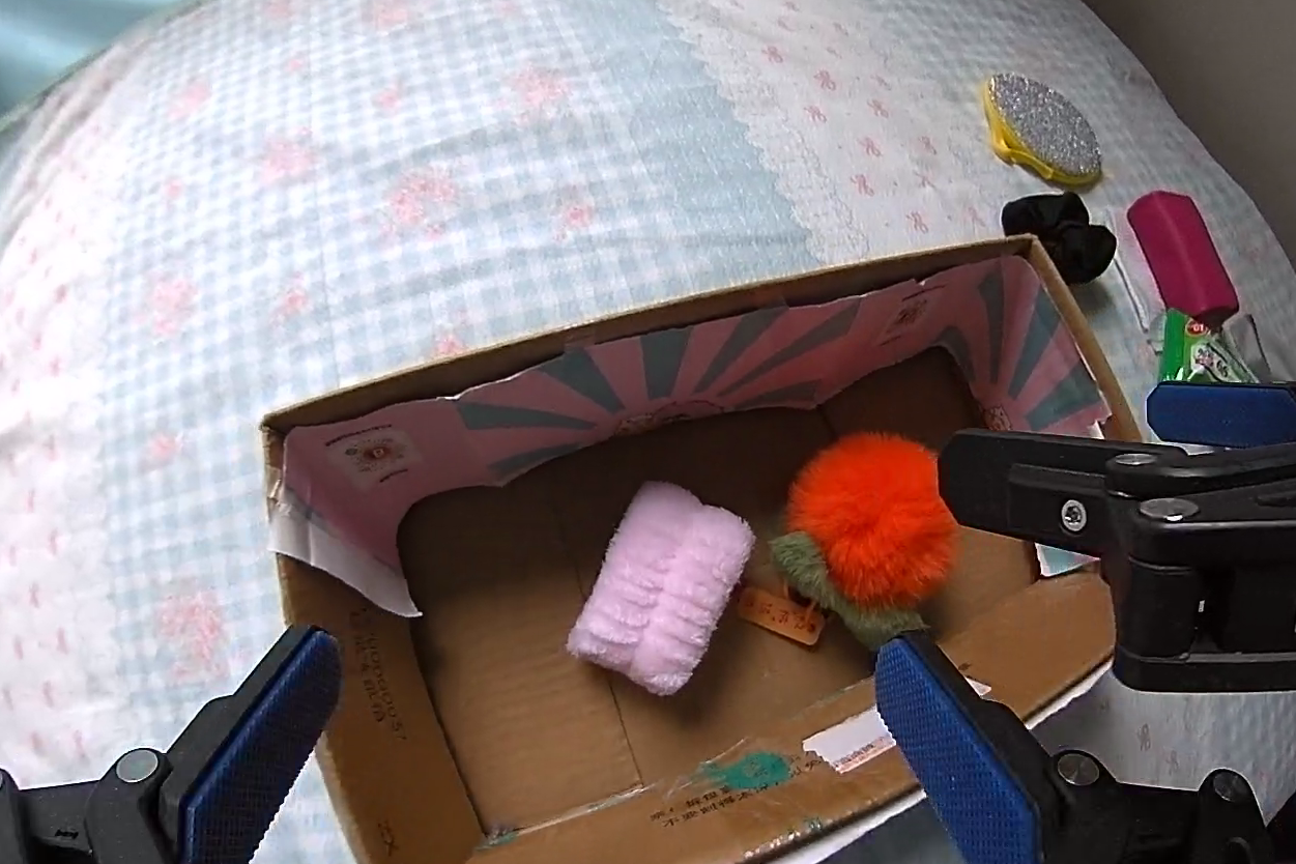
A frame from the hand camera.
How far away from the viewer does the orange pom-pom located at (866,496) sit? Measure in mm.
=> 228mm.
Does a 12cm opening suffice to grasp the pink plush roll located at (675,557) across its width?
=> Yes.
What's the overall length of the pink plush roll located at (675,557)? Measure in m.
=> 0.072m.
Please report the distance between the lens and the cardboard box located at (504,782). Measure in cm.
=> 24.4cm.
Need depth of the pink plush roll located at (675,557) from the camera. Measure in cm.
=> 23.9cm.
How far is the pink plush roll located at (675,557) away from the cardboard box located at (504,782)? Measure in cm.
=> 12.3cm.
